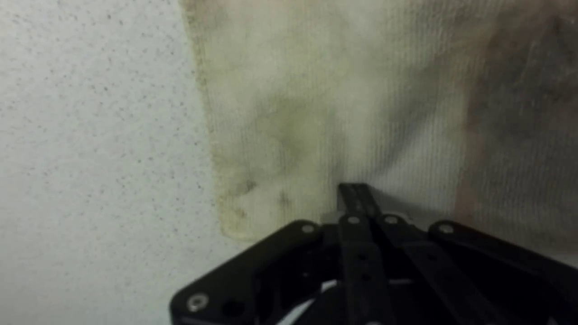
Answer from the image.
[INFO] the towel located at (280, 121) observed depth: 0.16 meters
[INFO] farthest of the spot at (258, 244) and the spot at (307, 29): the spot at (307, 29)
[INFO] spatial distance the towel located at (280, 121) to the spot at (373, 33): 0.06 meters
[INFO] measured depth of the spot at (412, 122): 0.14 meters
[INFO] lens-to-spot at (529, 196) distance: 0.14 meters
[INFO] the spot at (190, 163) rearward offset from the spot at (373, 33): 0.07 meters
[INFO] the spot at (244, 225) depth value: 0.20 meters
